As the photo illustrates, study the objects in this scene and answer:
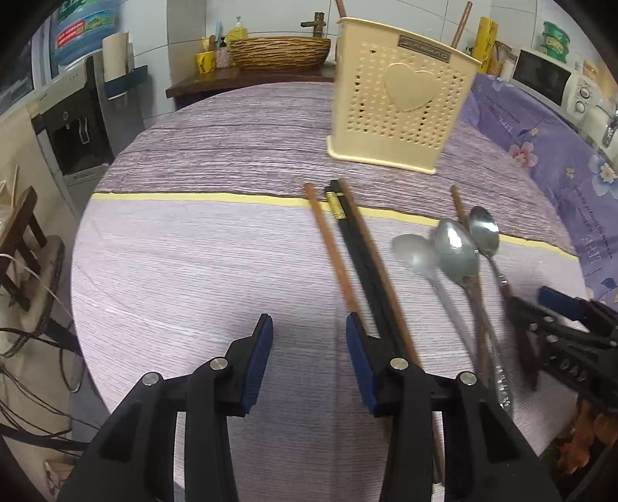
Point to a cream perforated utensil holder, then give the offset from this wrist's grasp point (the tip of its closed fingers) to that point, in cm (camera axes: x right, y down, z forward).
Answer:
(402, 104), offset (8.9, -18.2, 4.9)

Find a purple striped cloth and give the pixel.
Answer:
(193, 270)

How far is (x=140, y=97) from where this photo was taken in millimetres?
586

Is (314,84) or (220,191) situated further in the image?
(314,84)

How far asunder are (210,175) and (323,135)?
0.152 m

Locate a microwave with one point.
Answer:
(541, 77)

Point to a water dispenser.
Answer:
(73, 128)

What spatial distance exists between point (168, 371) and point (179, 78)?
101.6 cm

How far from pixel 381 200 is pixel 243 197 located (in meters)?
0.120

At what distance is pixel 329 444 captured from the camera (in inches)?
3.56

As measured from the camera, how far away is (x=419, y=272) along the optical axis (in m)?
0.155

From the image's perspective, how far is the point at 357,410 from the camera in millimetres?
102

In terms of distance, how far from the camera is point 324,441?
0.091 meters

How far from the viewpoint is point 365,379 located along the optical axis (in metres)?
0.077

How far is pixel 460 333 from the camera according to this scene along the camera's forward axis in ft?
0.423

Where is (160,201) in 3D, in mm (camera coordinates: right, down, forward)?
(-138, -54, 184)

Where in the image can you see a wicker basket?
(280, 52)

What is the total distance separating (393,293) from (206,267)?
0.402ft

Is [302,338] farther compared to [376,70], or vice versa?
[376,70]

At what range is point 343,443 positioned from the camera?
0.091 meters

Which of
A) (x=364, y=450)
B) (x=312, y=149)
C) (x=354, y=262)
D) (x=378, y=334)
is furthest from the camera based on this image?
(x=312, y=149)

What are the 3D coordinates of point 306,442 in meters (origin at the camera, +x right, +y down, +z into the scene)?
(-0.001, 0.090, 0.091)
